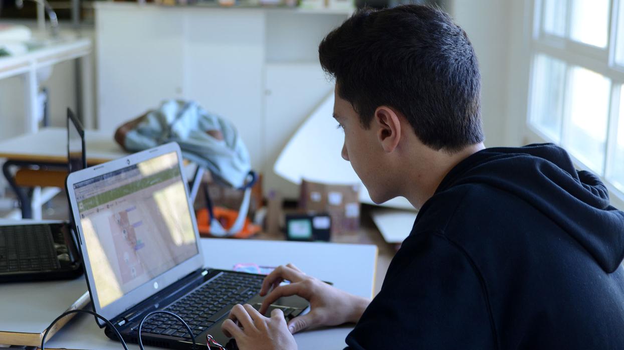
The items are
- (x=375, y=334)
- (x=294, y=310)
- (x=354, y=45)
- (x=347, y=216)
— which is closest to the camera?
(x=375, y=334)

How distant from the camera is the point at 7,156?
9.43 feet

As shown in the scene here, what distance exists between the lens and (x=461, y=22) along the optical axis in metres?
4.30

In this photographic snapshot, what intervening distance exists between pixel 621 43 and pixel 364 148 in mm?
1972

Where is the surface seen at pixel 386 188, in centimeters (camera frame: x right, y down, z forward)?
(12, 2, 112)

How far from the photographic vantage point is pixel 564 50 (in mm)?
3322

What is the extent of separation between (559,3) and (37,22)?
3.71 m

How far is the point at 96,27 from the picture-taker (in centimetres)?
465

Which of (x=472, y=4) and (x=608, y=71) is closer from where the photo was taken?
(x=608, y=71)

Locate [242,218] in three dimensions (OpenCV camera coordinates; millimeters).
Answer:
(-367, 230, 3656)

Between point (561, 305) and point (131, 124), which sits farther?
point (131, 124)

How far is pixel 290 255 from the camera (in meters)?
1.66

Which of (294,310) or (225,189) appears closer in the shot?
(294,310)

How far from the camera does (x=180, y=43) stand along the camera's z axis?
15.1 ft

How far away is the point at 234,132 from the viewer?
11.3ft

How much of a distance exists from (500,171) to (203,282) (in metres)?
0.71

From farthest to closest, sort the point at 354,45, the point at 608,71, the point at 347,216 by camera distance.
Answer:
the point at 347,216, the point at 608,71, the point at 354,45

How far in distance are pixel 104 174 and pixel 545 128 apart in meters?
2.92

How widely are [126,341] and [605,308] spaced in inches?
29.6

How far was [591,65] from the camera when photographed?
2912 mm

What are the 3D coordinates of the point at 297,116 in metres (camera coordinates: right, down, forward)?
(-0.10, -0.40, 4.71)

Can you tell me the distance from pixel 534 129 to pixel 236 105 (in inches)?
77.3

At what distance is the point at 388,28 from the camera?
105cm
